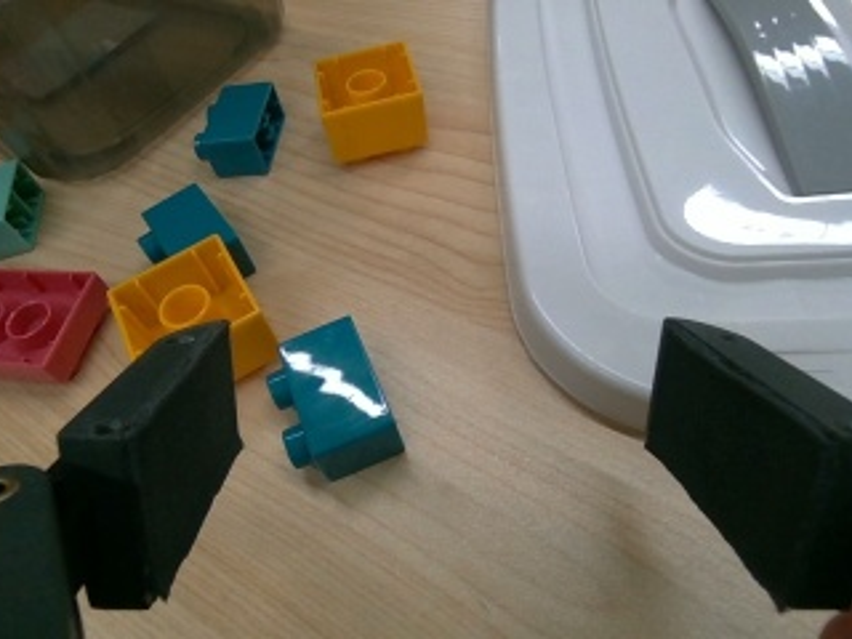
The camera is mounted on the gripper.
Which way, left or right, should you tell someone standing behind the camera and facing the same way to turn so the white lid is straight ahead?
Right.
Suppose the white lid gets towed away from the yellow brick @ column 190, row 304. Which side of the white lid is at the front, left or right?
Right.
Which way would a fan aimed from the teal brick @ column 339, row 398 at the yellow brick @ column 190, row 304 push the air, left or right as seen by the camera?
Left.
